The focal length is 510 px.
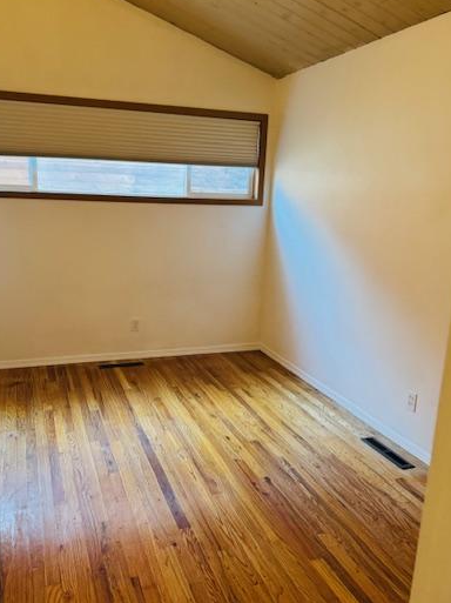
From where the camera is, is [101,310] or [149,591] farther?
[101,310]

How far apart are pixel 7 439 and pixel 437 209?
2857 millimetres

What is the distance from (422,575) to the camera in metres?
0.57

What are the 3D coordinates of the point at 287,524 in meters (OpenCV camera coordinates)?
(0.29, 1.05, 2.34)

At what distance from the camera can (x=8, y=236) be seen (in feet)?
13.1

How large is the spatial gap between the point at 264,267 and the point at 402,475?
8.22ft

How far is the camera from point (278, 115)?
14.9 feet

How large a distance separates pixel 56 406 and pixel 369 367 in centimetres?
220

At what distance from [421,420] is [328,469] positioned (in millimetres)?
650

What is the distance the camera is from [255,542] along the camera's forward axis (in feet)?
7.24

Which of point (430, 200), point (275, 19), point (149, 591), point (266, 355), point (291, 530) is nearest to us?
point (149, 591)

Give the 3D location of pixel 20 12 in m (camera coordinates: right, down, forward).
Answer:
(-1.49, -2.09, 3.72)

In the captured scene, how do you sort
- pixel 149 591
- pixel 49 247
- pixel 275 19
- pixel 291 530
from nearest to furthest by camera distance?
pixel 149 591 → pixel 291 530 → pixel 275 19 → pixel 49 247

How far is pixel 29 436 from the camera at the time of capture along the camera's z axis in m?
3.08

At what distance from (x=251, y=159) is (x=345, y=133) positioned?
1.21 meters

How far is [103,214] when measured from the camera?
4.25 m

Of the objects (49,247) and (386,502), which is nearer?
(386,502)

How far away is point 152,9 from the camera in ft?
13.1

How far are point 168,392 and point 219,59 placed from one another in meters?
2.78

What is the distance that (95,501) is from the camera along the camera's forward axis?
2.45m

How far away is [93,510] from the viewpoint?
2374 mm

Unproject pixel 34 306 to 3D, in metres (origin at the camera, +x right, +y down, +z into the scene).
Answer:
(-1.59, 0.04, 4.16)

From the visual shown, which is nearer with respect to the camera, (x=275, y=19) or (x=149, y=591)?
(x=149, y=591)
